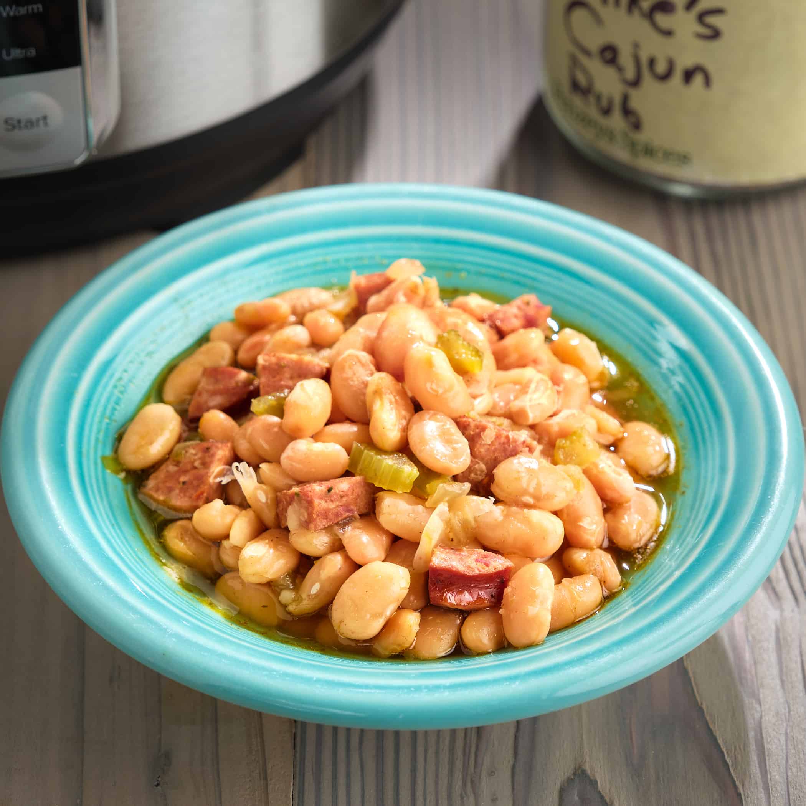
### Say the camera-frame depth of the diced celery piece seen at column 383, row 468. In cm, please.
29.8cm

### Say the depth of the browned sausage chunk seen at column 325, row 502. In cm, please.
29.3cm

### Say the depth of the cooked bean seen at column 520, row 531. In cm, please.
29.3cm

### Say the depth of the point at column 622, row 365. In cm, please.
34.4cm

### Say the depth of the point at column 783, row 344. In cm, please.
38.7cm

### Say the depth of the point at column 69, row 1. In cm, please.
32.0cm

